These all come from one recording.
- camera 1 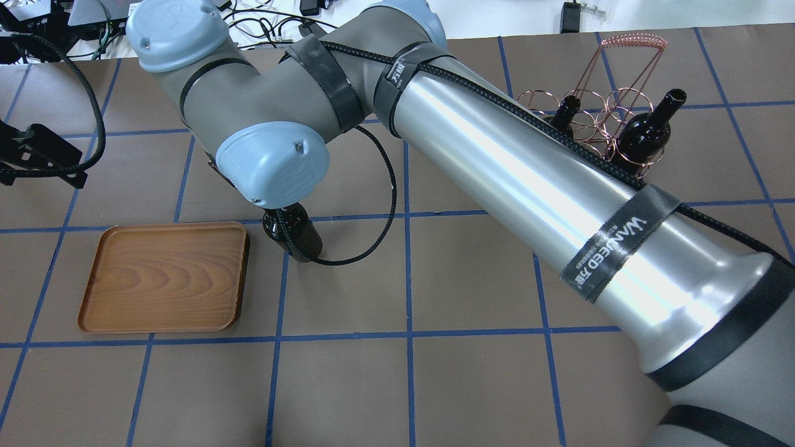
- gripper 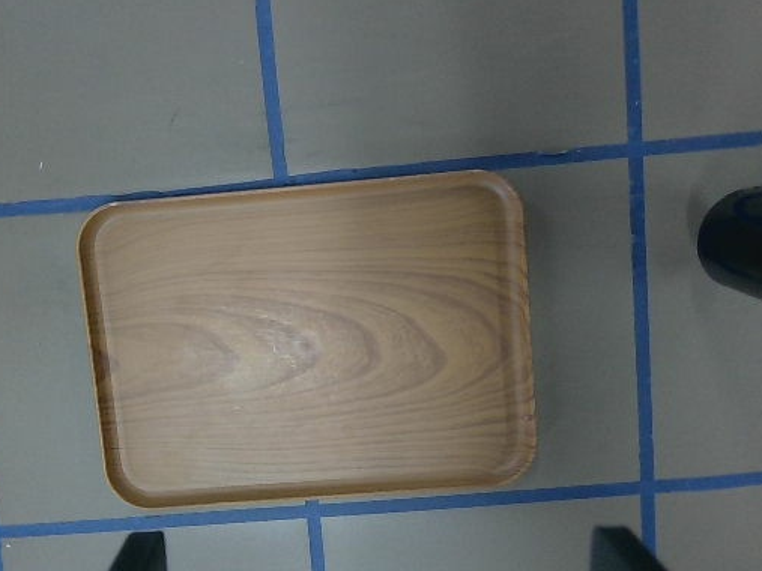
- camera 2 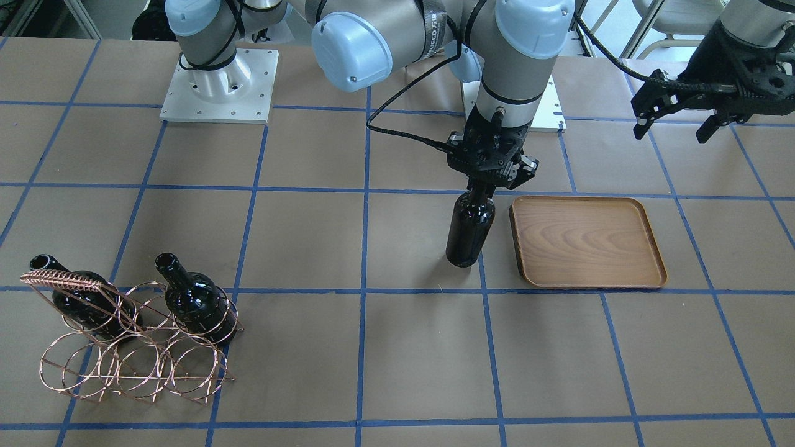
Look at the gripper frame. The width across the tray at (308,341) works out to 0.311 m.
